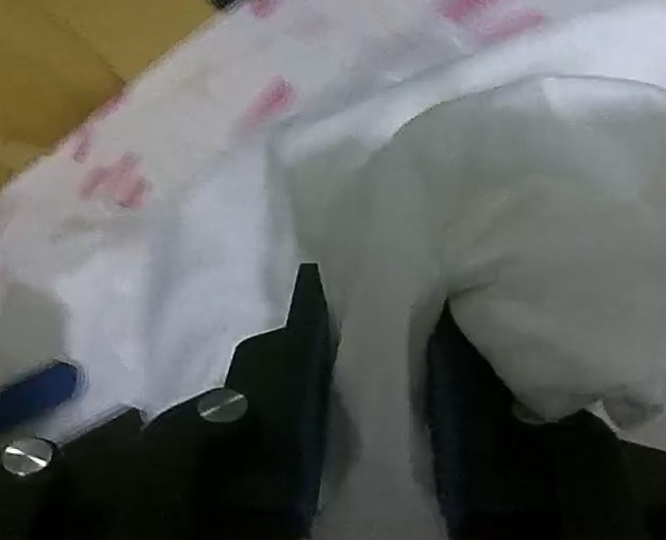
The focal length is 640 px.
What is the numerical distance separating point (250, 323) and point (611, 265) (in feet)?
0.54

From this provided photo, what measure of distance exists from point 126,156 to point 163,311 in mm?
177

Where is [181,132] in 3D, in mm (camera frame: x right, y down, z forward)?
(-93, -81, 375)

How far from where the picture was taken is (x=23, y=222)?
0.46 meters

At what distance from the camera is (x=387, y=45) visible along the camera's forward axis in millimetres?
290

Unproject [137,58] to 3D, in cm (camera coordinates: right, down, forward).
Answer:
(-15.5, -15.9, 46.0)

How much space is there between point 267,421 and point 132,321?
0.21 meters

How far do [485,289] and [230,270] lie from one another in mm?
176

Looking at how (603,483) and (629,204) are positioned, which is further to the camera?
(629,204)

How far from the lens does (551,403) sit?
3.27 inches

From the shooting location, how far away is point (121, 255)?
323mm

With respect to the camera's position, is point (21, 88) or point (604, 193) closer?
point (604, 193)

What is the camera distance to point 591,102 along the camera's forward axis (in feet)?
0.32

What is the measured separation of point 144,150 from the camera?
1.301 ft

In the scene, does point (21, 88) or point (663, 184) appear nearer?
point (663, 184)

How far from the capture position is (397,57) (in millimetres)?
278

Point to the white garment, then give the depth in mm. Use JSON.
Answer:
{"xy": [585, 226], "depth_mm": 91}

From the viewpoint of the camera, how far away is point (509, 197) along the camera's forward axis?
9.6 cm
